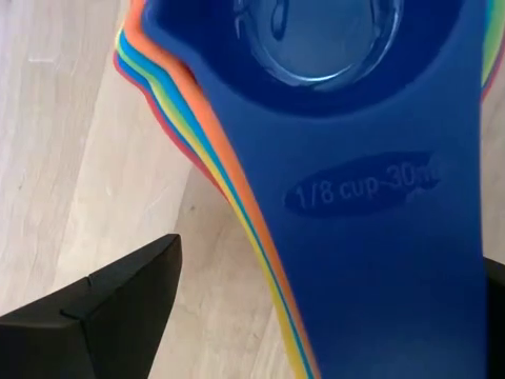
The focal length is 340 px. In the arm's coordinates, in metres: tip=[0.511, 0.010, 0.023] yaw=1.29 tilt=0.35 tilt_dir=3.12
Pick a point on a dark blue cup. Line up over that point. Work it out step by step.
Dark blue cup: pixel (367, 158)
Going straight down, the gripper lands at: (296, 252)
Error right in the image ≈ 0.013 m
Error up in the image ≈ 0.026 m
Image right, in the arm's axes = (cos(yaw), sin(yaw)) = (cos(1.29), sin(1.29)) = (0.277, 0.961)
Image up, in the arm's axes = (-sin(yaw), cos(yaw)) = (-0.961, 0.277)
Move = error right * image right + error up * image up = 0.013 * (0.277, 0.961) + 0.026 * (-0.961, 0.277) = (-0.021, 0.020) m
Goal = tip + move = (0.511, 0.010) + (-0.021, 0.020) = (0.490, 0.030) m
Distance to move = sqrt((-0.021)^2 + 0.020^2) = 0.029 m
Already lined up (within 0.02 m)? 0.029 >= 0.02, so no
